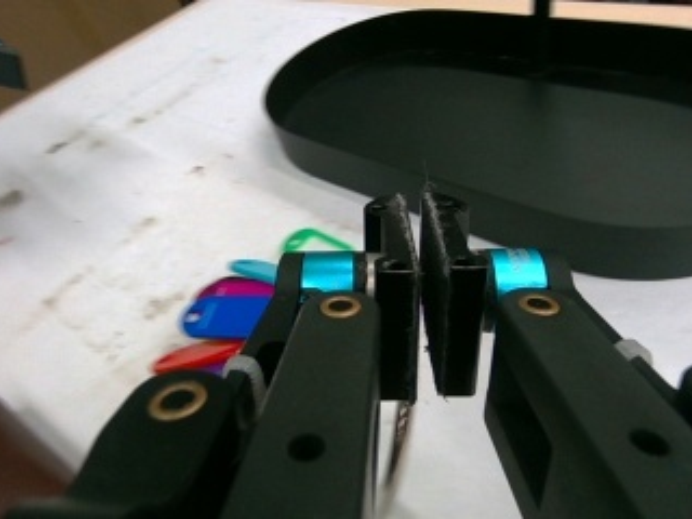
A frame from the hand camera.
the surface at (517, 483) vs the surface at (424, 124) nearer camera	surface at (517, 483)
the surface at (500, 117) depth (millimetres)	268
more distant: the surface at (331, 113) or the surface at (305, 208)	surface at (331, 113)
